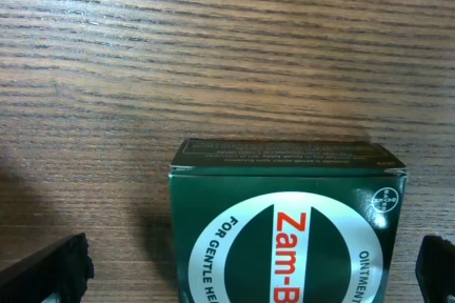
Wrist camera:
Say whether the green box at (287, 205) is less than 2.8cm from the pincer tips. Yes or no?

Yes

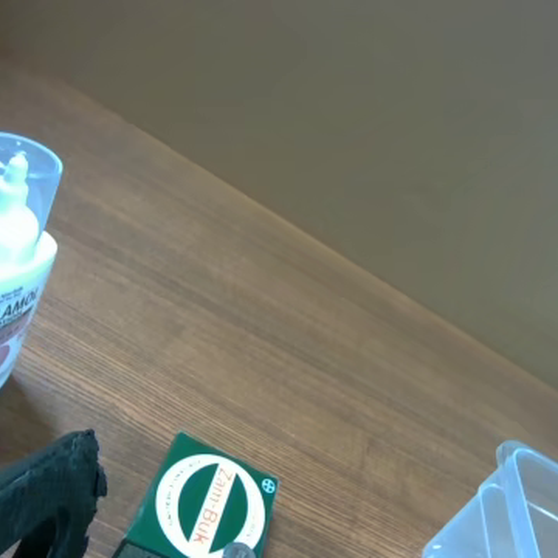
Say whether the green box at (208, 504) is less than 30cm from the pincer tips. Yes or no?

Yes

